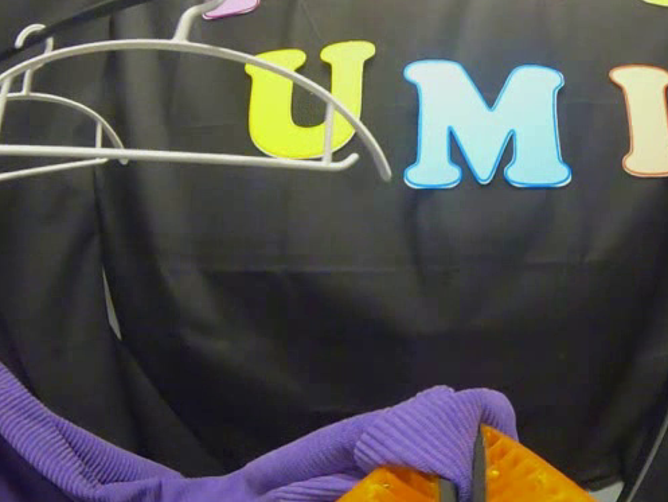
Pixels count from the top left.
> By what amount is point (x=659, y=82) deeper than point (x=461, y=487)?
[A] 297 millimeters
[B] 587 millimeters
[B] 587 millimeters
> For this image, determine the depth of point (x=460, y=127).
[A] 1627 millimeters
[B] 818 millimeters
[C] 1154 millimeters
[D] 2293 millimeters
[B] 818 millimeters
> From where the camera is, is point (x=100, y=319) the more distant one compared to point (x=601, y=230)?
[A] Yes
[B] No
[A] Yes
